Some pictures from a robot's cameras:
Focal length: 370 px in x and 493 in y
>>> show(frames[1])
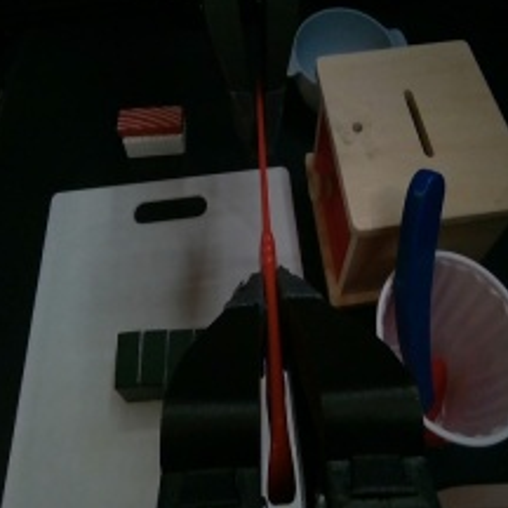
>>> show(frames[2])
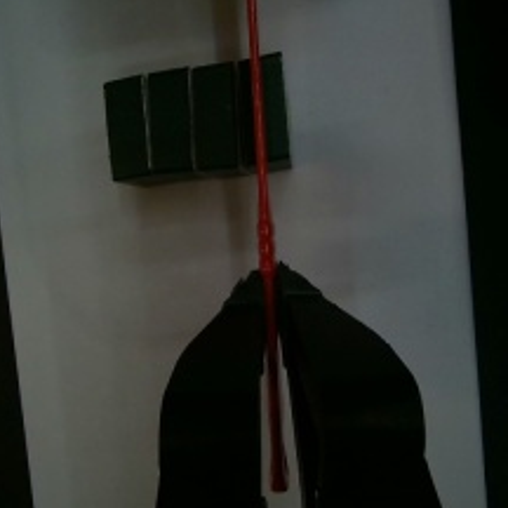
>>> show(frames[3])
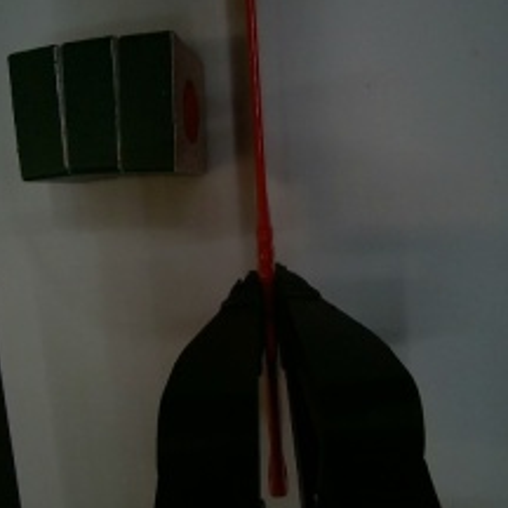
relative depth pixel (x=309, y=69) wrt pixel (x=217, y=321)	51 millimetres.
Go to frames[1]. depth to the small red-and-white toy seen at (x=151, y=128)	410 millimetres.
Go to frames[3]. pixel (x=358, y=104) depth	150 millimetres.
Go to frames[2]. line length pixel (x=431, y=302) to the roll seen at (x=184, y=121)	146 millimetres.
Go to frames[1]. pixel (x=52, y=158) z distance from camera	435 millimetres.
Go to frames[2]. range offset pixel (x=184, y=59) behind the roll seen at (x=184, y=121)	41 millimetres.
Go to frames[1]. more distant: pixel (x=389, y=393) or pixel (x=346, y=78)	Pixel (x=346, y=78).
